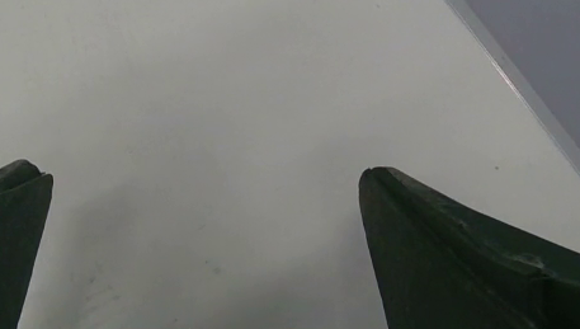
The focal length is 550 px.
<question>how far away is the spot at column 531, row 210 from the camera in this shot
[centimeters]</question>
<answer>23.4 cm.</answer>
<question>how far away is the spot at column 71, row 200 from the camera in this shot
[centimeters]</question>
<answer>18.5 cm.</answer>
<question>how far away is the spot at column 249, row 259 from the camera in this shot
[centimeters]</question>
<answer>19.6 cm.</answer>
<question>how far away is the spot at column 350, row 322 from the camera in this shot
[centimeters]</question>
<answer>19.9 cm.</answer>
<question>how far away is the spot at column 395, row 15 from the camera in this shot
[centimeters]</question>
<answer>25.0 cm.</answer>
<question>how far away is the spot at column 265, row 61 from the camera in this shot
[centimeters]</question>
<answer>22.4 cm.</answer>
